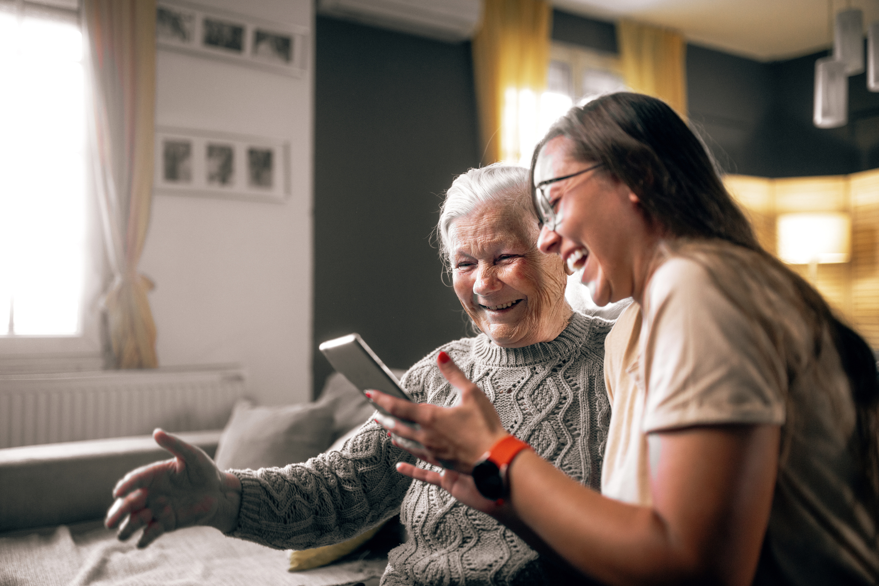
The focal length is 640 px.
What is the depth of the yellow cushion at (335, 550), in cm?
177.7
